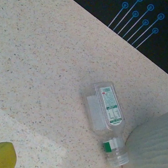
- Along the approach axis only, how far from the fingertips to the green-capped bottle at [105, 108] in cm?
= 21.1
